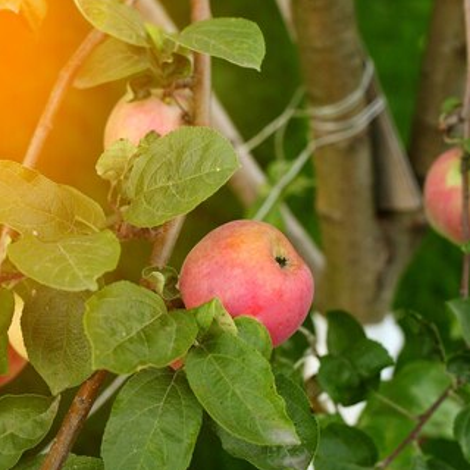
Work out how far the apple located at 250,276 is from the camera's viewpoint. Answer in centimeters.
85.4 centimeters
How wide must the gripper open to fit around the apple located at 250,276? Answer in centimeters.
6.6 centimeters
